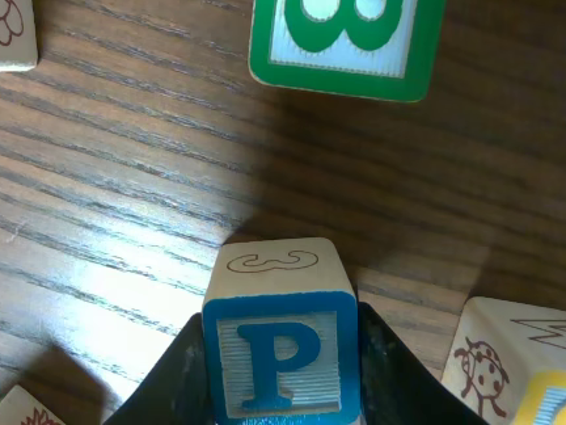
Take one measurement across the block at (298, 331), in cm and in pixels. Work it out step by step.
True size ≈ 2.9 cm
Edge pixels: (205, 334), (357, 330)
Size in the image = √((357 - 205)² + (334 - 330)²) = 152 px
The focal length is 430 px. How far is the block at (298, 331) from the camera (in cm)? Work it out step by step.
Distance = focal length · true size / size in the image = 430 · 2.9 / 152 = 8.2 cm
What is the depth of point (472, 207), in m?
0.106
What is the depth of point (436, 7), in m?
0.068
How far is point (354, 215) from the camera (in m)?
0.107
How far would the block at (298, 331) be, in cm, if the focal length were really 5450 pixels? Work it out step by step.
Distance = focal length · true size / size in the image = 5450 · 2.9 / 152 = 104.0 cm
